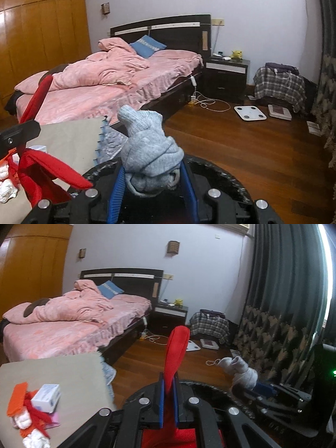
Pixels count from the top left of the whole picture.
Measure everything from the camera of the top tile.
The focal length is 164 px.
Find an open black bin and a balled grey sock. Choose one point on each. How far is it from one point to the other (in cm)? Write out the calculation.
Open black bin: pixel (227, 183), depth ~ 26.5 cm
Balled grey sock: pixel (149, 150), depth ~ 9.8 cm
Difference in the image plane ~ 16.8 cm
Depth difference = 26.5 - 9.8 = 16.7 cm
Total distance = sqrt(difference in the image plane**2 + depth difference**2) = sqrt(16.8**2 + 16.7**2) = 23.7 cm
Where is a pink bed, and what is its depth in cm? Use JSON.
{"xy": [105, 84], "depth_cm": 113.7}
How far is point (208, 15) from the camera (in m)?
1.653
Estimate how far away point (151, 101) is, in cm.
128.5
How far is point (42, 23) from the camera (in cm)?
222.8
